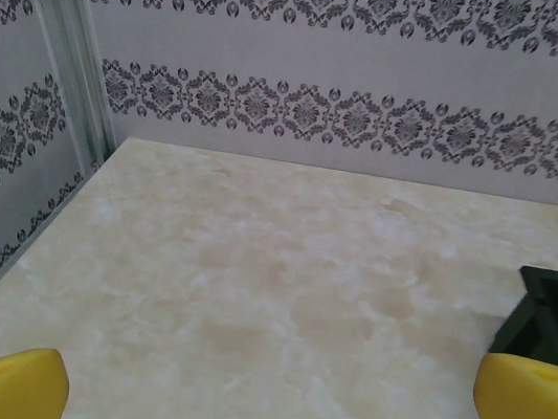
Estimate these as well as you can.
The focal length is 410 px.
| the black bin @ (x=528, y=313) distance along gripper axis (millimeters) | 164 |
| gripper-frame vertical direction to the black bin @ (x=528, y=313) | down |
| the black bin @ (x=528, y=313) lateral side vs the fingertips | right |
